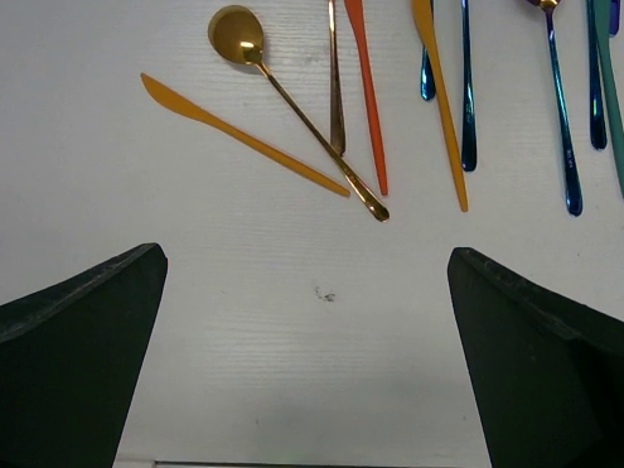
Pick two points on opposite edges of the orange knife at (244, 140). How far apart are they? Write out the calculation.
Actual size ≈ 17.9 cm
Opposite edges: (144, 84), (343, 196)
Size in the image = sqrt((343 - 144)^2 + (196 - 84)^2) = 228 px
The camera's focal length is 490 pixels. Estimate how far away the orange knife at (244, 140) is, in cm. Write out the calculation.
Depth = focal length * actual size / size in the image = 490 * 17.9 / 228 = 38.5 cm
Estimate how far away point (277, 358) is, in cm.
39.0
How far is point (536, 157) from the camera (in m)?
0.375
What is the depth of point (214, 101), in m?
0.383
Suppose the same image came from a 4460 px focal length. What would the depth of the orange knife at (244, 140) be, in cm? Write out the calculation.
Depth = focal length * actual size / size in the image = 4460 * 17.9 / 228 = 350.1 cm
